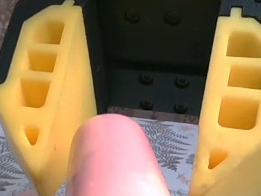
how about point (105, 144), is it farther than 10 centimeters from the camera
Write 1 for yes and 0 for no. 0
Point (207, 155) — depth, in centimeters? 10.4 centimeters
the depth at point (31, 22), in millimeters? 137 millimeters
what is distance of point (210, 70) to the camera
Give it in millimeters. 117 millimeters
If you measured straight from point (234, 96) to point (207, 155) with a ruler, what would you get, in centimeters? 2.0 centimeters
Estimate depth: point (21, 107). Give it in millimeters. 120 millimeters
